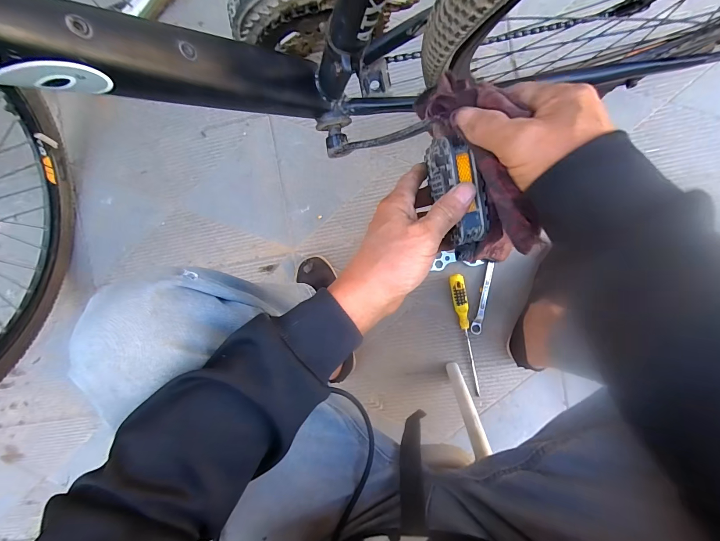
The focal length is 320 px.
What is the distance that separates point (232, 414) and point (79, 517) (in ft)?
0.312

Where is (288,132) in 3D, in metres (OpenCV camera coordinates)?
(-0.148, -0.286, 0.656)

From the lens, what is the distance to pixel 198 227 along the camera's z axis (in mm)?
708

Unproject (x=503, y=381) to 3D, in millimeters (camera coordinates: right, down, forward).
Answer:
(293, 227, 644)

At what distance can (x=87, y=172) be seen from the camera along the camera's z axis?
27.97 inches

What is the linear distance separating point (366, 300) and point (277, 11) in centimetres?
28.4

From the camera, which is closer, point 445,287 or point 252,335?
point 252,335

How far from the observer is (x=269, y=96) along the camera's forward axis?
0.291 meters

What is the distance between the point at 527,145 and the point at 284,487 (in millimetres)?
341

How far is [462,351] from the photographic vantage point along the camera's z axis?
2.117 feet

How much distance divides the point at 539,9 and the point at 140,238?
0.941 m

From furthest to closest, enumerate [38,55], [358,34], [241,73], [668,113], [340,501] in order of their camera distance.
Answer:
[668,113]
[340,501]
[241,73]
[358,34]
[38,55]

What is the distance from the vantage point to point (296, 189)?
0.673 m

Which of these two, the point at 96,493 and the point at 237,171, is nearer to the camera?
the point at 96,493

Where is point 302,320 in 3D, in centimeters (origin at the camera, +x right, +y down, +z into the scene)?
(-4.1, 3.6, 22.7)

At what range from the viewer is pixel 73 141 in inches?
27.79

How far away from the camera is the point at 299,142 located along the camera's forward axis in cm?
65.4

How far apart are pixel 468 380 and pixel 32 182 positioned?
1109 mm

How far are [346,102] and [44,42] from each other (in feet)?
0.849

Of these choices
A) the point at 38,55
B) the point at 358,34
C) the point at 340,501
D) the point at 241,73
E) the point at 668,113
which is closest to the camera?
the point at 38,55

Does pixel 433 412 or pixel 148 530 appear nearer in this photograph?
pixel 148 530

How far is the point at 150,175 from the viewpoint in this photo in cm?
70.5

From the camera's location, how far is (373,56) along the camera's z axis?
361mm
